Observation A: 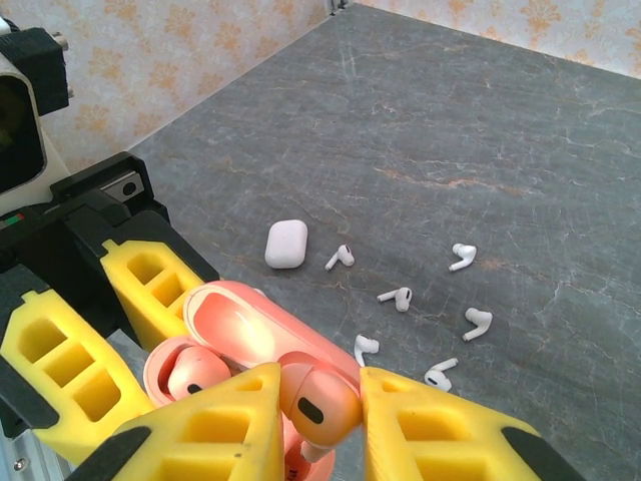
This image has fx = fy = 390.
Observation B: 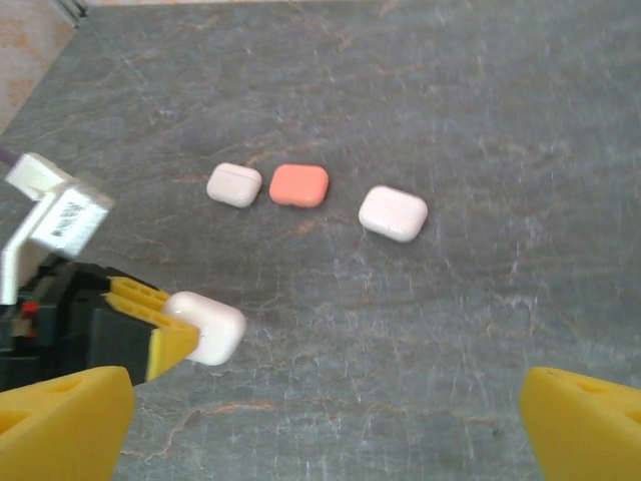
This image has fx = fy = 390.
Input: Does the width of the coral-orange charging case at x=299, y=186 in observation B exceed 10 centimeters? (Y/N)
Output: N.
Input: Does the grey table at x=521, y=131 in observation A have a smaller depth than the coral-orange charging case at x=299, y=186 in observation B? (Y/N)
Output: N.
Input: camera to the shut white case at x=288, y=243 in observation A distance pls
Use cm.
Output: About 42.8 centimeters.
